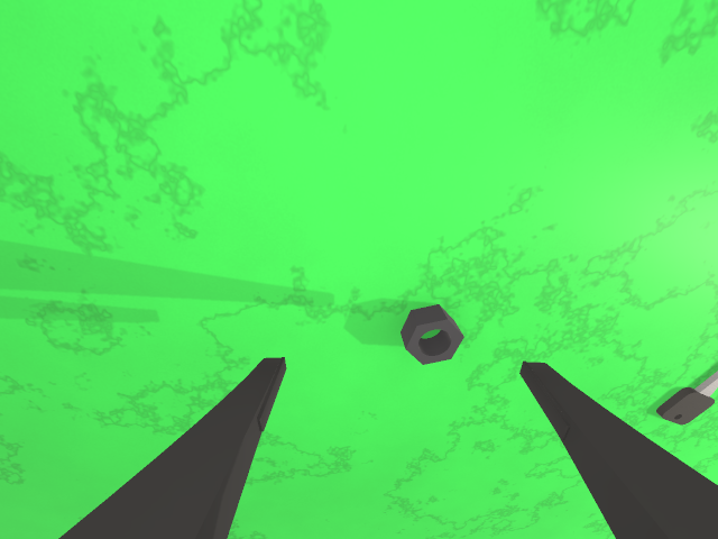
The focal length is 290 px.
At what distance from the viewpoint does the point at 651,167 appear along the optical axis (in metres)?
0.09

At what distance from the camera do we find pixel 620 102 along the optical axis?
0.278ft

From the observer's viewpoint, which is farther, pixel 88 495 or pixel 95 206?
pixel 88 495

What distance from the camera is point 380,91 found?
79 millimetres

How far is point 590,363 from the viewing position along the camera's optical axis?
131 millimetres

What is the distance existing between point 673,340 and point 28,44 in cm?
24.5

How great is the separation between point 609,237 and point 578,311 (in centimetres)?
3.2

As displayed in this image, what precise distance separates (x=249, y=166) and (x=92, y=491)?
18.9 cm

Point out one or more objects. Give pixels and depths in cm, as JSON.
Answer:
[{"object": "key", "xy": [689, 402], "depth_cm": 14.4}, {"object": "nut", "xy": [434, 344], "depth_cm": 11.5}]

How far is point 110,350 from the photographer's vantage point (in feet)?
0.36

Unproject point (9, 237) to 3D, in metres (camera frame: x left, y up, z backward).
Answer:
(0.109, 0.010, -0.090)

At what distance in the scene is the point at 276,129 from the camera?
82 mm

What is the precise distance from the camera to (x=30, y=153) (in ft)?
0.26

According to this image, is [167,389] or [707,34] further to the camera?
[167,389]

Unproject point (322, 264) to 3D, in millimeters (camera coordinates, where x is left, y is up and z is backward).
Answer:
(13, 2, -101)

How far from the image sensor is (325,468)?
0.15m

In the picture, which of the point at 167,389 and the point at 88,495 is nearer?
the point at 167,389

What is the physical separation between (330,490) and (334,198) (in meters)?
0.16
